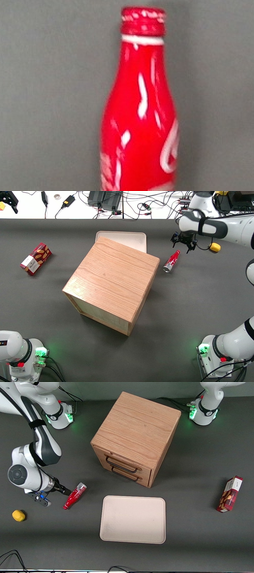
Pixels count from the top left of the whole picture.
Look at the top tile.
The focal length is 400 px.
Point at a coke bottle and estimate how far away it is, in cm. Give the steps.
Position in the image: (139, 150)
Endpoints: (100, 146), (178, 147)
Size in pixels = √((178 − 100)² + (147 − 146)²) = 78 px
Physical size ≈ 4.7 cm
Depth = focal length × physical size ÷ size in pixels = 400 × 4.7 ÷ 78 = 24.1 cm
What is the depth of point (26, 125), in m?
0.283
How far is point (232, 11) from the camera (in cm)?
27.1
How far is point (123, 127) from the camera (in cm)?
23.0
